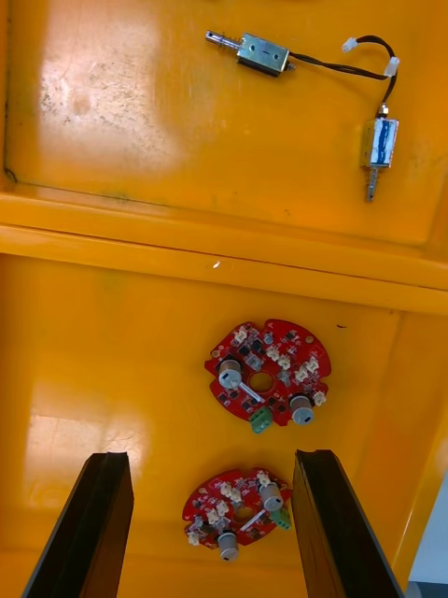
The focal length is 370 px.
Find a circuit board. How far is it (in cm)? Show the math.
Location: (293, 360)
Opposite edges: (207, 361), (320, 379)
Apparent span = √((320 − 207)² + (379 − 361)²) = 114 px
Physical span ≈ 8.7 cm
Depth = focal length × physical span ÷ apparent span = 370 × 8.7 ÷ 114 = 28.2 cm
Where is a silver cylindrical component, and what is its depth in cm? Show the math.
Location: (228, 545)
Opposite edges: (225, 533), (231, 559)
Apparent span = √((231 − 225)² + (559 − 533)²) = 27 px
Physical span ≈ 2.1 cm
Depth = focal length × physical span ÷ apparent span = 370 × 2.1 ÷ 27 = 28.8 cm
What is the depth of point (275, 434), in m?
0.302
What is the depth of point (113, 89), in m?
0.235
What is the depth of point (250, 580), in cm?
32.4
